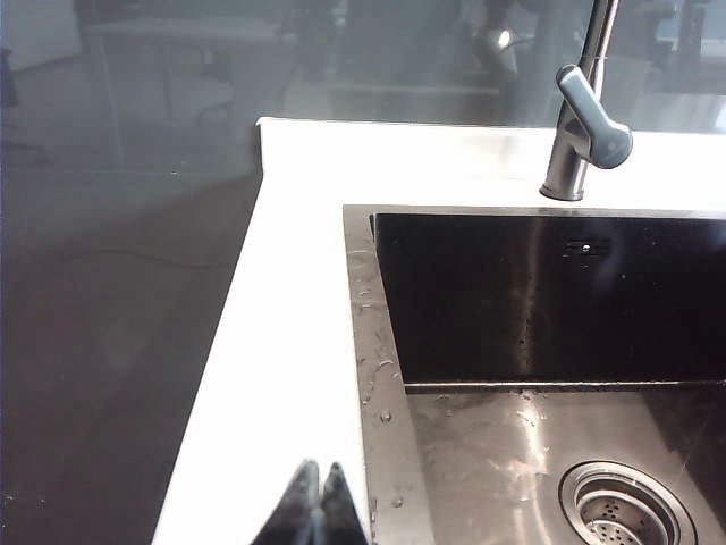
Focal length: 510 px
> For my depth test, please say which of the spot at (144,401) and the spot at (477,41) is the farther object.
spot at (144,401)
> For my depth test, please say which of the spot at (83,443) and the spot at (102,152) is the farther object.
spot at (83,443)
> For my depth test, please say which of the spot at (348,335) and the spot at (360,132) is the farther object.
spot at (360,132)
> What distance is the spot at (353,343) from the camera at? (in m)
0.297
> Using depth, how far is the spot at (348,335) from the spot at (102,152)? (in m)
0.444
